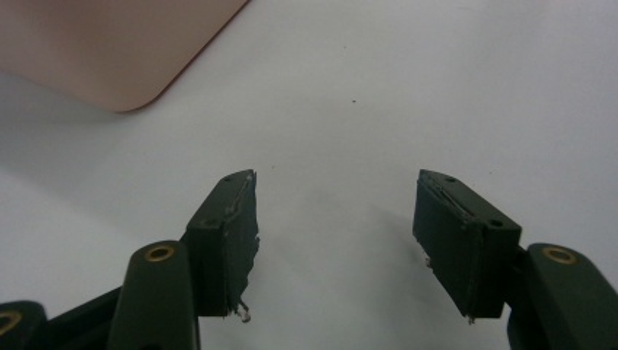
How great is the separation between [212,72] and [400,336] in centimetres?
15.0

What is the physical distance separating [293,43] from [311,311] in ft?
0.456

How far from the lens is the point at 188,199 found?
0.131 metres

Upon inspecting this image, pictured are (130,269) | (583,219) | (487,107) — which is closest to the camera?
(130,269)

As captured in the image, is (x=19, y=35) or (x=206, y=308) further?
(x=19, y=35)

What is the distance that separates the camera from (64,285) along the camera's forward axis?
11.7 centimetres

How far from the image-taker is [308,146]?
5.53 inches

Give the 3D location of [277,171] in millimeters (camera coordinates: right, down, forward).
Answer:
(-13, -1, 135)

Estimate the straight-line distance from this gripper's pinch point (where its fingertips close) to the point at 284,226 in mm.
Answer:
24

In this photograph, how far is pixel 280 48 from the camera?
17.5 centimetres

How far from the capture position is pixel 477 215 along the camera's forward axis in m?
0.070

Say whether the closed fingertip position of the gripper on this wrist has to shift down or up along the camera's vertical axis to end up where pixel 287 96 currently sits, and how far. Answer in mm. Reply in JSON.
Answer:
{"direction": "up", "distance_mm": 45}

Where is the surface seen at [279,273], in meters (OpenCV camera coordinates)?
(-0.010, 0.035, 0.113)

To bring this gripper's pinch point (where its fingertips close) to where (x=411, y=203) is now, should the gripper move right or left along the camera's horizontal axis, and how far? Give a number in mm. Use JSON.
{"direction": "right", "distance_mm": 31}

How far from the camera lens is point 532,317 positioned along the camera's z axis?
0.200ft

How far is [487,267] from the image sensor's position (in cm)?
6.7

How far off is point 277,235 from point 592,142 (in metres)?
0.136

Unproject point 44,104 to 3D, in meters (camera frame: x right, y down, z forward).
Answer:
(-0.139, -0.037, 0.166)

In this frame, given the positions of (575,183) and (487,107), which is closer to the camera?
(575,183)

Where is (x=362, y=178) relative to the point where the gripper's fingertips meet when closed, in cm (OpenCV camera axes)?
(1.3, -0.5, 1.8)

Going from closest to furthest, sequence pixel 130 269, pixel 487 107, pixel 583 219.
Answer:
pixel 130 269 < pixel 583 219 < pixel 487 107

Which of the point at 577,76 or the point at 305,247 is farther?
the point at 577,76

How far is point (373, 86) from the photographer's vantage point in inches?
6.14

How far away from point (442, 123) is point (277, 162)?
0.248ft

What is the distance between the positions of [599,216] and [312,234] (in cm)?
10.5

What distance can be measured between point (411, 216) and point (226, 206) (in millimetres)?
74

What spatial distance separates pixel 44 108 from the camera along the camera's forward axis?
0.539 ft
